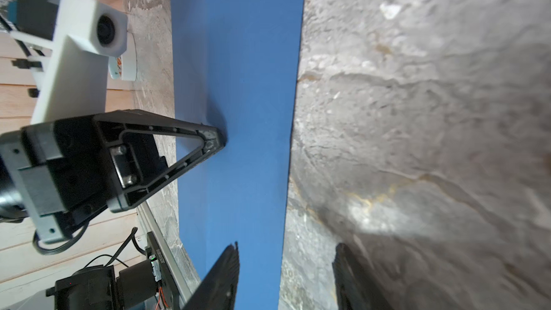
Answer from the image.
Q: How far into the scene is the blue paper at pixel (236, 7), counting from the camera in inches?
A: 5.5 inches
Q: Find the left/right offset of the blue paper relative to the tips of the gripper. Measure in inches.
A: 1.5 inches to the left
Q: What is the vertical displacement of the blue paper from the gripper axis in the gripper's own frame in inches?
A: 3.9 inches up
